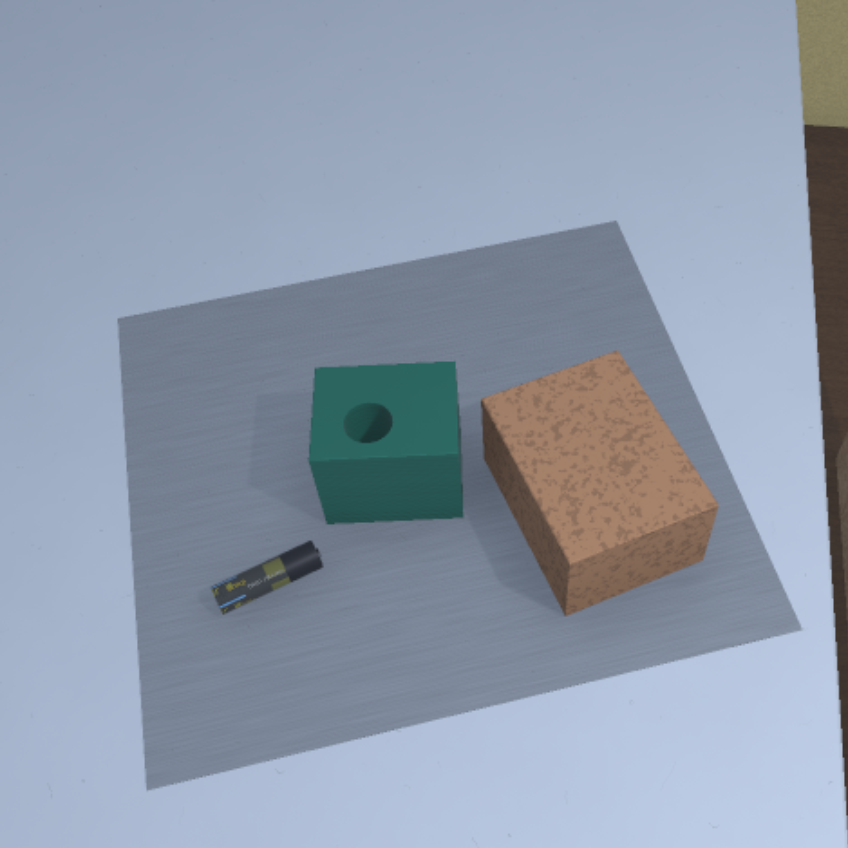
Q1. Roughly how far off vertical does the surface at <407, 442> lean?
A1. About 90 degrees.

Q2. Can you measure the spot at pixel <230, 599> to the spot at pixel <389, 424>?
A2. About 13.9 cm.

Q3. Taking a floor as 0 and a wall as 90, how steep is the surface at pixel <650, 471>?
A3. About 0 degrees.

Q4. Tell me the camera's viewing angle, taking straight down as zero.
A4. About 36 degrees.

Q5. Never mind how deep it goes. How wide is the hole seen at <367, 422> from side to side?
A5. About 2.9 cm.

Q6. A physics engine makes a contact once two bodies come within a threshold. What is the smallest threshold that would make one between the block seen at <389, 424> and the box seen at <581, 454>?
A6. About 1.4 cm.

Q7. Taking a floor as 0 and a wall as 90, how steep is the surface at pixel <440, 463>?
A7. About 89 degrees.

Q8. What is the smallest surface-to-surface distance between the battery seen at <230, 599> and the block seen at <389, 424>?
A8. About 1.9 cm.

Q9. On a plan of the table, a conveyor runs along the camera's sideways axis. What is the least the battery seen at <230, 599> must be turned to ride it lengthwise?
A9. About 27 degrees.

